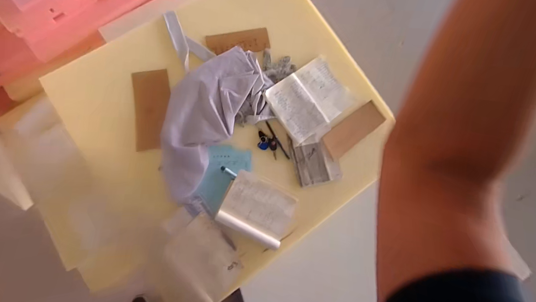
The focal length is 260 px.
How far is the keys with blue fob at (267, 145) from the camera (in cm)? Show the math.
Opposite edges: (259, 130), (276, 159)
Actual size ~ 10.4 cm
Size in the image = sqrt((276 - 259)**2 + (159 - 130)**2) = 34 px
Depth = focal length * actual size / size in the image = 260 * 10.4 / 34 = 79.5 cm
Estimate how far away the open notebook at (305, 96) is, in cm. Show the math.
Opposite edges: (281, 124), (341, 82)
Actual size ~ 23.6 cm
Size in the image = sqrt((341 - 281)**2 + (124 - 82)**2) = 73 px
Depth = focal length * actual size / size in the image = 260 * 23.6 / 73 = 84.1 cm
